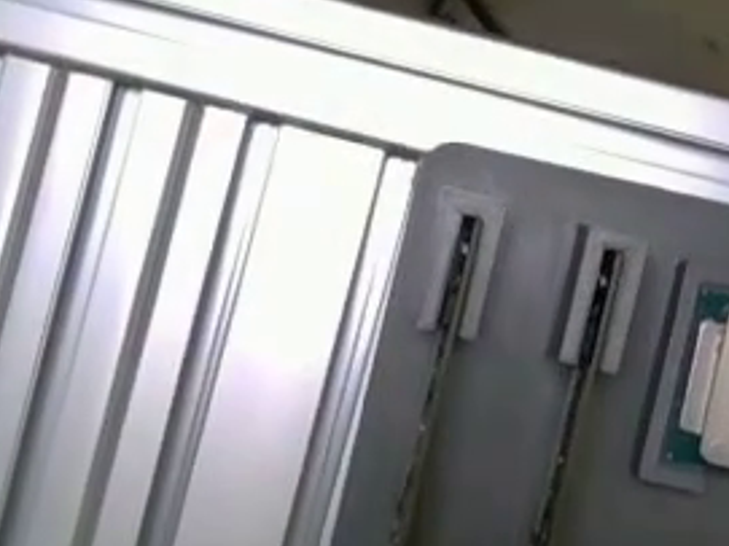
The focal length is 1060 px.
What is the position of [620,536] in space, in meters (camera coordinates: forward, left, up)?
(0.279, -0.068, -0.070)

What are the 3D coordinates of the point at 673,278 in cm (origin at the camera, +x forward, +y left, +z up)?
(27.7, -8.2, -0.1)

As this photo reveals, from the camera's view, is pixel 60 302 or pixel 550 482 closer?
pixel 550 482

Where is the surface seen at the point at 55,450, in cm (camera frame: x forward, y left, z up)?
(30.1, 8.6, -5.0)

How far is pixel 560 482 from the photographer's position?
0.909 ft

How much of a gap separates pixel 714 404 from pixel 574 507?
46 mm

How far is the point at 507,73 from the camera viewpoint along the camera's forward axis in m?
0.290

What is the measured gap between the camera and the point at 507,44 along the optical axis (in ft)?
0.956

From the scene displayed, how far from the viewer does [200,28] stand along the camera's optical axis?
298 mm

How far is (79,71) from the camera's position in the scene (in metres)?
0.299

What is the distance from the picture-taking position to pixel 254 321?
0.976 feet

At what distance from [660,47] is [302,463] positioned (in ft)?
3.000

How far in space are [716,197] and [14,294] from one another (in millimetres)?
197

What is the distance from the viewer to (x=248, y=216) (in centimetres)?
29.8

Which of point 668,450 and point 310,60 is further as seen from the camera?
point 310,60

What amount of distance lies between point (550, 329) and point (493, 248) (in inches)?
1.32

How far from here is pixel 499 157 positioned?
0.282 meters

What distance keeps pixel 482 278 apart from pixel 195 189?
8.9 centimetres

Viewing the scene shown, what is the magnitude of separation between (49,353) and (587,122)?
0.164 meters

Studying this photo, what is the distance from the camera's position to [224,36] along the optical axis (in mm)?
298
